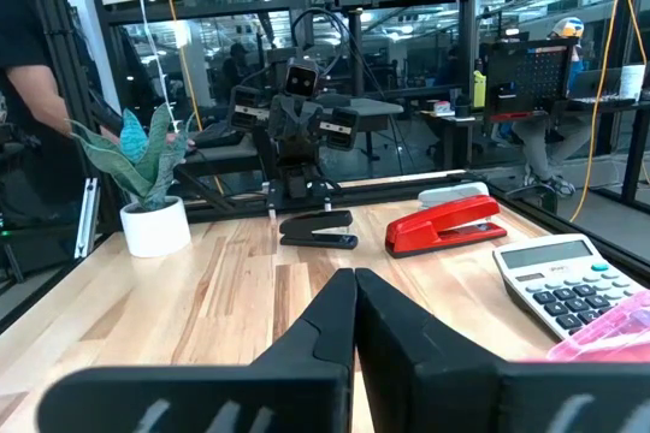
Not the length, the width: how wide is the red stapler at (429,230)? Roughly is fine.
Looks like 57 mm.

longest dimension the red stapler at (429,230)
Roughly is fine.
Approximately 164 mm.

The red stapler at (429,230) is how far from the camera? Roughly is fine.
Around 533 mm.

